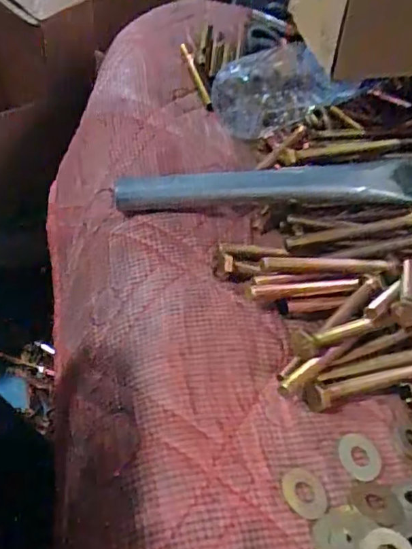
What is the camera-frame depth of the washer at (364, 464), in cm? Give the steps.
Edge pixels: (359, 434), (359, 481)
Physical size parallel to the image plane ≈ 2.5 cm
Size in the image = 481 - 434 = 47 px
Focal length ≈ 530 px
Depth = focal length * physical size / size in the image = 530 * 2.5 / 47 = 28.2 cm
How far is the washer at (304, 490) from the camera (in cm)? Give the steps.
Edge pixels: (285, 471), (323, 515)
Physical size parallel to the image plane ≈ 2.8 cm
Size in the image = sqrt((323 - 285)^2 + (515 - 471)^2) = 58 px
Depth = focal length * physical size / size in the image = 530 * 2.8 / 58 = 25.6 cm
